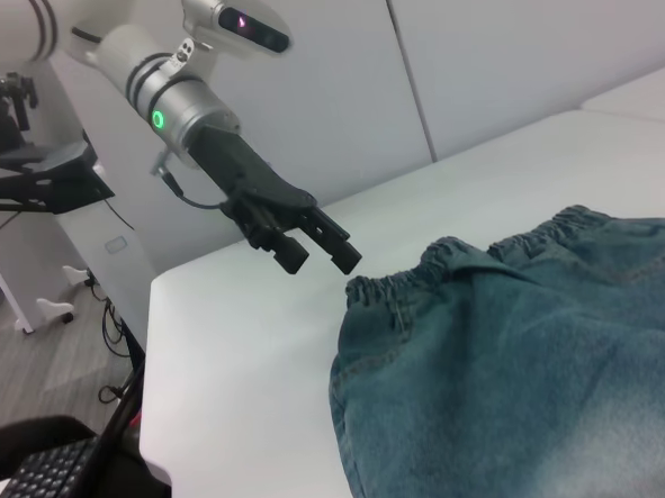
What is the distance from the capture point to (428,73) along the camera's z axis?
2.762 ft

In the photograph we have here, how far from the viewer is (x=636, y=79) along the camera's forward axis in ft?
2.950

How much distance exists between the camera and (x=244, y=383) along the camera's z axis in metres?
0.525

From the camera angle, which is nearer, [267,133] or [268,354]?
[268,354]

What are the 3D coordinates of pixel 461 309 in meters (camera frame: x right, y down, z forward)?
(0.094, 0.044, 0.493)

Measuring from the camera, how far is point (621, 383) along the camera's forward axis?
1.171 feet

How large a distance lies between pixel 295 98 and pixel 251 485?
525mm

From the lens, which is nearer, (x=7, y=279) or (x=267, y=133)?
(x=267, y=133)

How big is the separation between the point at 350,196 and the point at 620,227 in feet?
1.385

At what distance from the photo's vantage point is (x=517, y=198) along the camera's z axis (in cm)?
68.1

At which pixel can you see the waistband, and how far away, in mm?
(464, 260), 519 mm

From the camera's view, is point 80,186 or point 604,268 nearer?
point 604,268

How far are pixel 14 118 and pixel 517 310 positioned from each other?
1.833 metres

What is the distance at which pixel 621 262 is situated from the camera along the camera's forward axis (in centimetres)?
48.5

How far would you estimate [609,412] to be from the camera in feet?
1.139

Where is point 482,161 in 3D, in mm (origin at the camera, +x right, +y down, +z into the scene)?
(183, -107, 832)

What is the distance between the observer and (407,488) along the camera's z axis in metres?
0.350

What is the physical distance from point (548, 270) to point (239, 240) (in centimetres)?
47.8
